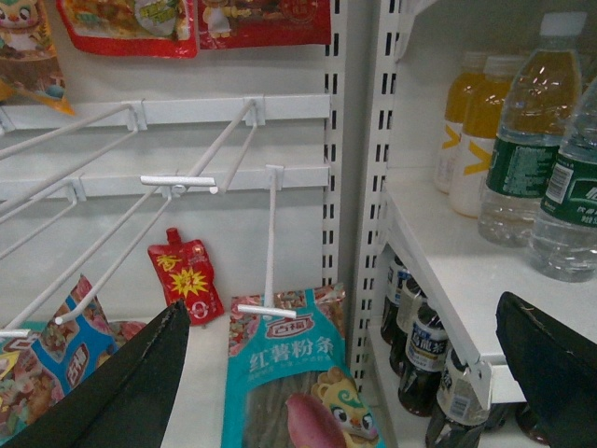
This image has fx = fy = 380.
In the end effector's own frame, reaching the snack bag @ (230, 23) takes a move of 4 in left, 2 in up and 16 in forward.
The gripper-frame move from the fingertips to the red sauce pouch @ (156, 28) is 7 in left, 2 in up and 16 in forward.
